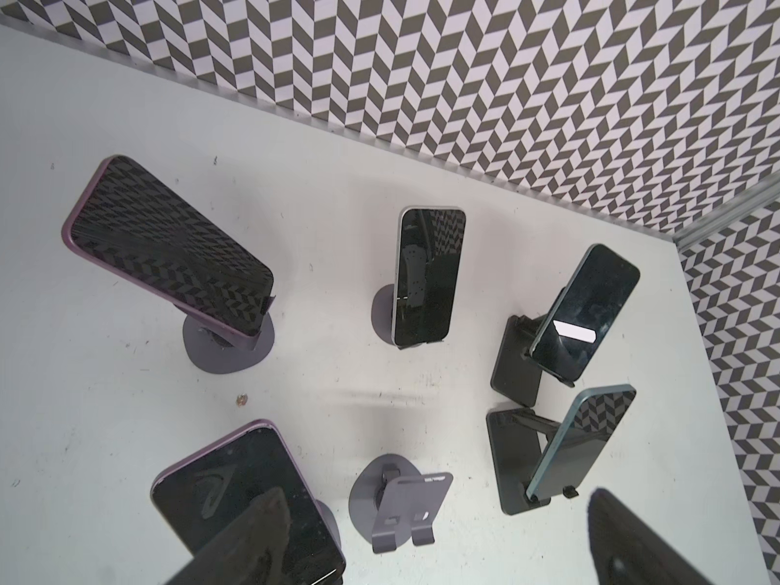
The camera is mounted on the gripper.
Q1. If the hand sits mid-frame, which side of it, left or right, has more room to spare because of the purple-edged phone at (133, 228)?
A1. right

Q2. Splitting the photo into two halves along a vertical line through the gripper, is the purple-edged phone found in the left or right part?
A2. left

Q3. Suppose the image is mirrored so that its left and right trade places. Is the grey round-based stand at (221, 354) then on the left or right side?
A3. right

